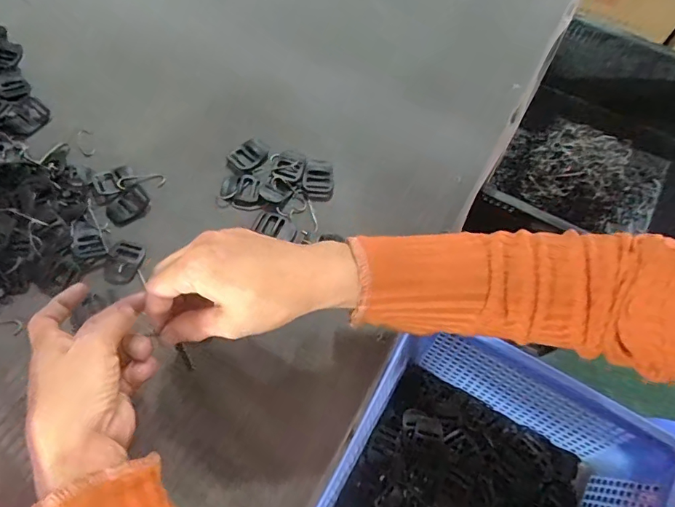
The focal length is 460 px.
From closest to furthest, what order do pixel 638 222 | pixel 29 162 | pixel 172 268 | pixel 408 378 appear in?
1. pixel 172 268
2. pixel 29 162
3. pixel 408 378
4. pixel 638 222

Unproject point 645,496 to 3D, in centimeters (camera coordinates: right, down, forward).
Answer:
(24.1, 19.1, 37.9)

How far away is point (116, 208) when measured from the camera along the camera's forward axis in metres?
0.41

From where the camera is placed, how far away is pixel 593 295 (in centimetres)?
30.0

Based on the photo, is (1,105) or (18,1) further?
(18,1)

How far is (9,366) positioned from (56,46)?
35.0 cm

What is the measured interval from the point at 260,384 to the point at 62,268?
199 mm

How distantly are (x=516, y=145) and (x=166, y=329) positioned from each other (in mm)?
599

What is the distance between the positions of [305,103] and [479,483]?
15.99 inches

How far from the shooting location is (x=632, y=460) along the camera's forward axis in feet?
1.33

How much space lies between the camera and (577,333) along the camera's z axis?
0.32 metres

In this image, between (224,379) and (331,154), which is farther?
(331,154)

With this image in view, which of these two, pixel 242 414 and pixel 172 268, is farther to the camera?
pixel 242 414

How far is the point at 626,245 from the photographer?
308mm

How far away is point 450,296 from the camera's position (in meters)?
0.29

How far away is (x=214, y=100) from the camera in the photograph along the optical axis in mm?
463

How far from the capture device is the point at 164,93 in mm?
472

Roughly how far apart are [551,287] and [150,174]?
14.04 inches

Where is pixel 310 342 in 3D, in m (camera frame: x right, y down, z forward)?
(-0.022, 0.072, 0.367)

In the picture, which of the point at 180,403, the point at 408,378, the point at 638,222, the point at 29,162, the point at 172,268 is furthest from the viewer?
the point at 638,222

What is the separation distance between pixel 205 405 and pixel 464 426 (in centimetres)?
25.8

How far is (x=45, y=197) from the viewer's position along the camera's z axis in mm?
393

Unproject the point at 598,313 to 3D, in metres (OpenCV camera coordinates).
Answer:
(0.165, 0.038, 0.304)
